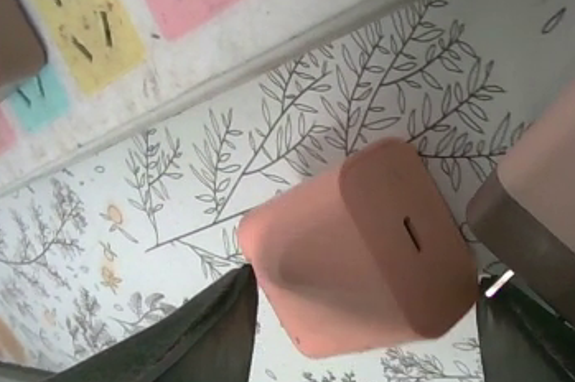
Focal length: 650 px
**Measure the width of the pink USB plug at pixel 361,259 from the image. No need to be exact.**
5 centimetres

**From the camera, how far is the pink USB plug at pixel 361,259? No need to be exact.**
13 centimetres

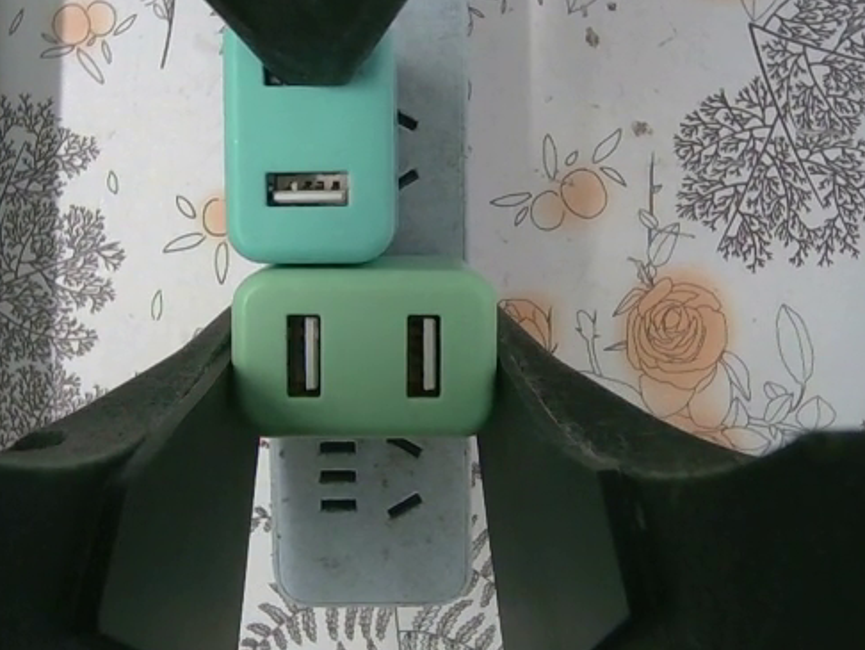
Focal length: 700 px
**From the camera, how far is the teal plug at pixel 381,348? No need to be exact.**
10 centimetres

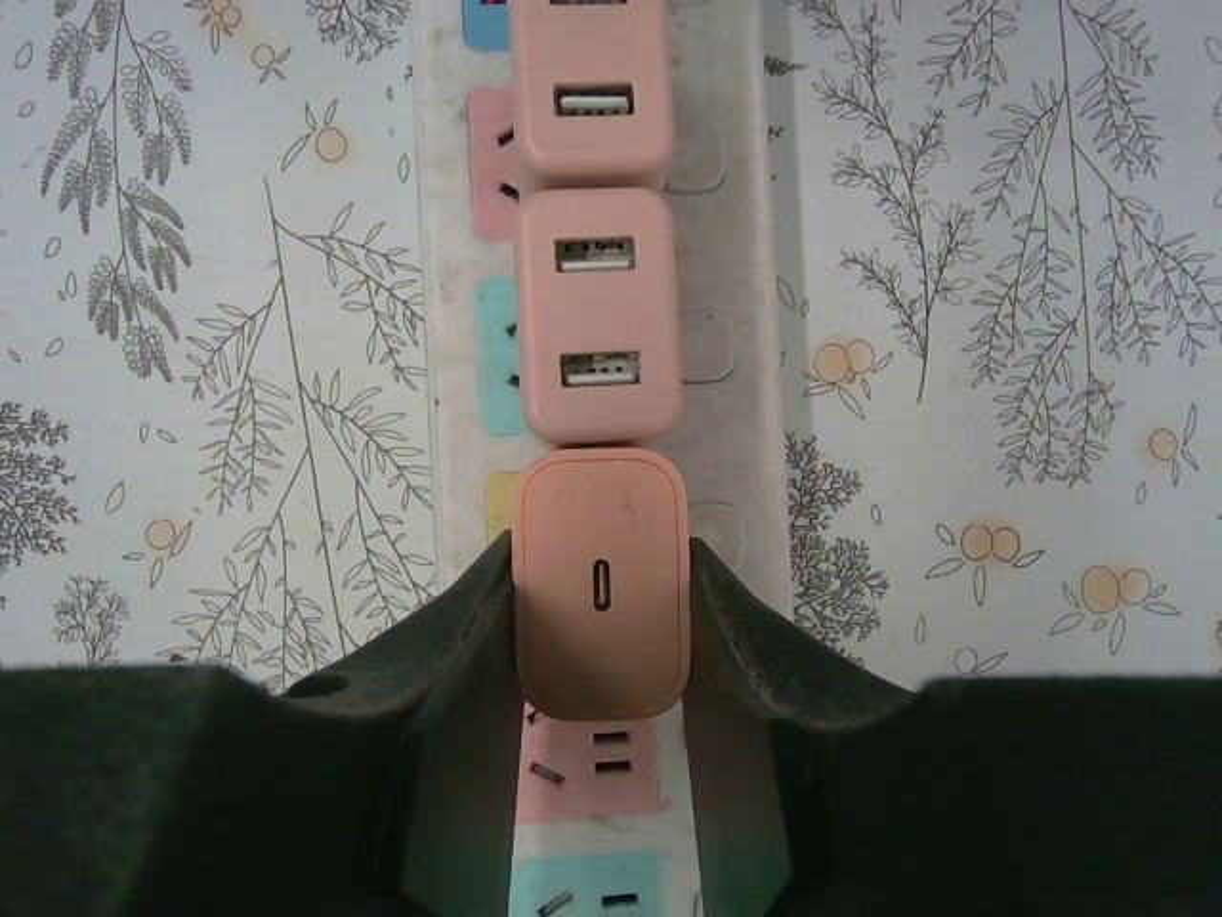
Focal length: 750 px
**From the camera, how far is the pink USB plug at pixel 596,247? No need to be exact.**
12 centimetres

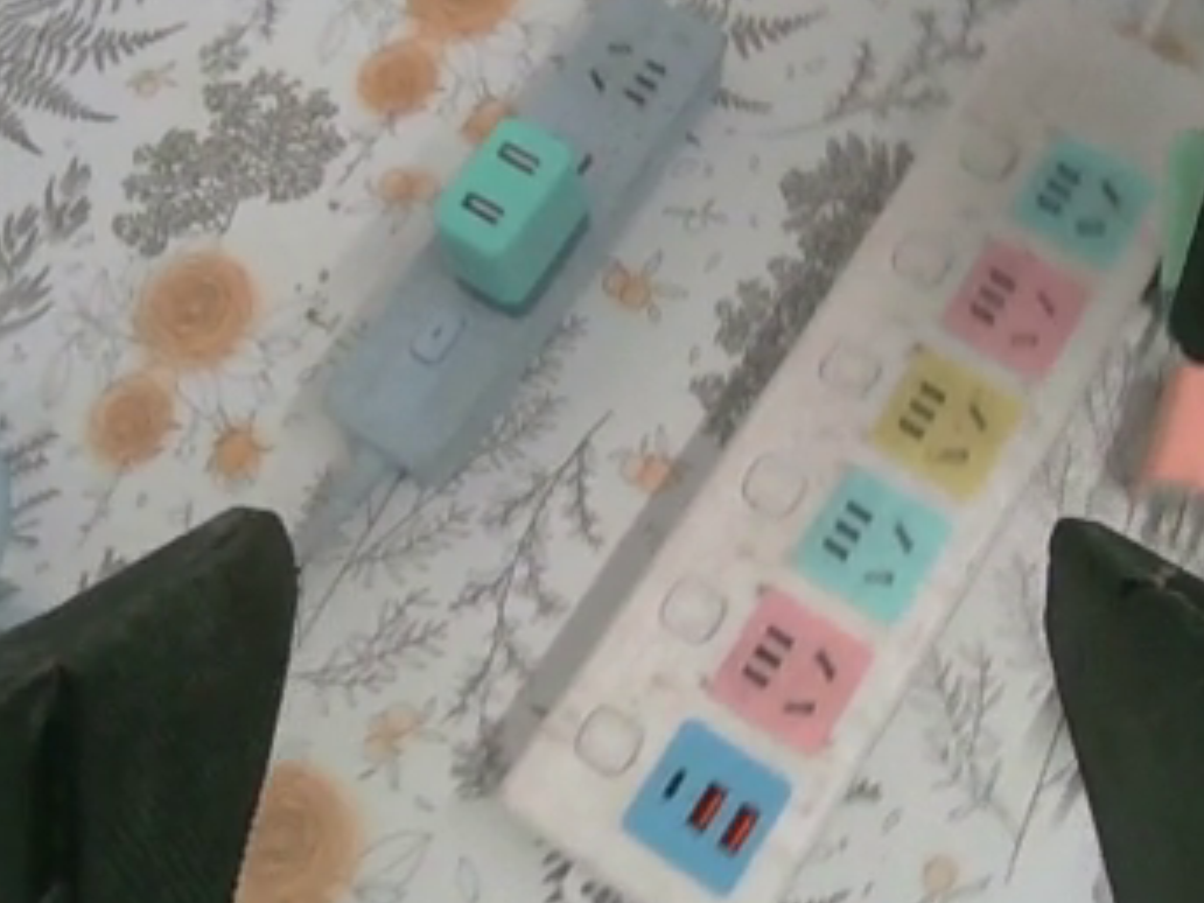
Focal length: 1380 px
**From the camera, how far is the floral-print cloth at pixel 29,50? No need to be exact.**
50 centimetres

